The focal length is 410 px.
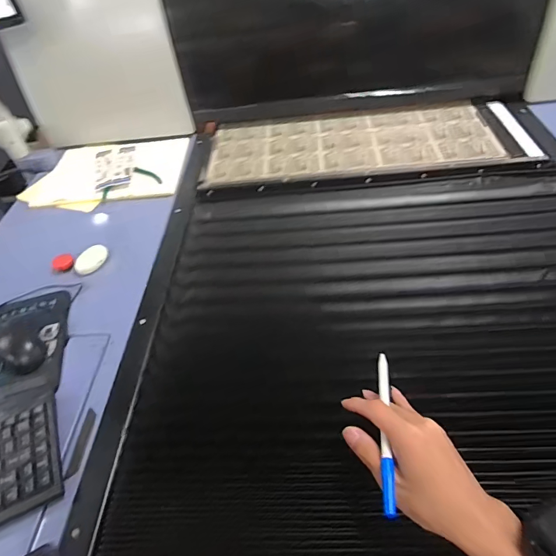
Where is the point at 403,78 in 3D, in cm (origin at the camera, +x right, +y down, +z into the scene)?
(55.0, -87.9, 179.5)

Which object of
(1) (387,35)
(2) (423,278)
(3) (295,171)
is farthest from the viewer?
(1) (387,35)

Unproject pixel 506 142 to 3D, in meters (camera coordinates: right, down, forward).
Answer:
(0.481, -0.285, 0.859)

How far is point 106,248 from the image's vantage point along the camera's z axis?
784 mm

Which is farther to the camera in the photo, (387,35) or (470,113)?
(387,35)

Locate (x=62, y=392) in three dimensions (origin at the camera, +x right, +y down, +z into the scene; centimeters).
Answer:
(-28.4, 15.1, 53.6)

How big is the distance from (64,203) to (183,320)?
1.493ft

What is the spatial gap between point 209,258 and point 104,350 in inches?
9.13

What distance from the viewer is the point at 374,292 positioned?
62.9 centimetres

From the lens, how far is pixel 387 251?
2.276 ft

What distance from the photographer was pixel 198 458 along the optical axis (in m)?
0.482

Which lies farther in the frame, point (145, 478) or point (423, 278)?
point (423, 278)

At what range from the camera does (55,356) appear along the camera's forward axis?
59.7 cm

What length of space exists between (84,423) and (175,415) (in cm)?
11.0

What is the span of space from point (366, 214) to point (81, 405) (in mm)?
551

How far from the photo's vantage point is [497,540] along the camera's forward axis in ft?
1.054

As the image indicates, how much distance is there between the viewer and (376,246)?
2.306 feet

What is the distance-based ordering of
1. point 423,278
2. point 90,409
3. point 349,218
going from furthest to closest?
point 349,218
point 423,278
point 90,409

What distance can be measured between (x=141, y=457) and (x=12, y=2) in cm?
87.1

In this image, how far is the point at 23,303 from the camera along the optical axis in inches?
26.74

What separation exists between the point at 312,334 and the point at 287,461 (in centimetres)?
16.7

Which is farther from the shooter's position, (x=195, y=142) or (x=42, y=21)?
(x=195, y=142)

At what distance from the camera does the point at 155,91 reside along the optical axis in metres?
0.940
